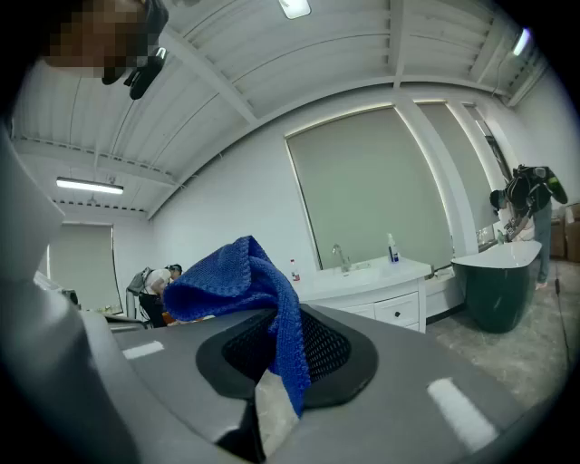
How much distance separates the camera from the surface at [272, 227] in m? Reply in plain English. Looks like 1.49 metres.
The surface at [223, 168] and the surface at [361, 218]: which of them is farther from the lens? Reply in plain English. The surface at [223, 168].
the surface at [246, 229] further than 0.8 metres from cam yep
